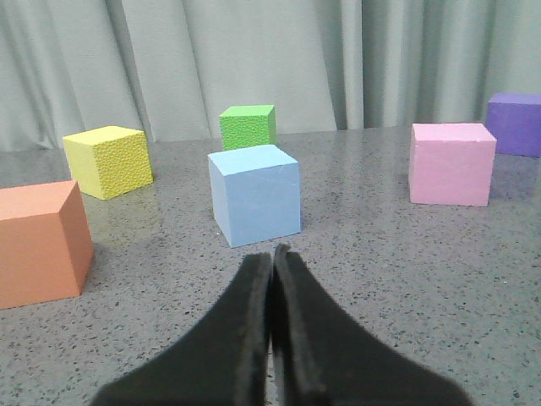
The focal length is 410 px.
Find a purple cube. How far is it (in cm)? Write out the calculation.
Location: (513, 114)
Endpoints: (513, 94), (513, 154)
Apparent size = 154 − 94 = 60 px
Physical size ≈ 7.3 cm
Distance from the camera = focal length × physical size / apparent size = 410 × 7.3 / 60 = 49.9 cm
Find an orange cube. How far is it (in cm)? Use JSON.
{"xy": [46, 243], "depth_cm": 25.6}
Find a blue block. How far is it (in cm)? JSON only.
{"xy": [256, 179], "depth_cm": 30.8}
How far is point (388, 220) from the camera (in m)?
0.348
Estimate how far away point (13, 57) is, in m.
0.592
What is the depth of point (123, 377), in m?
0.060
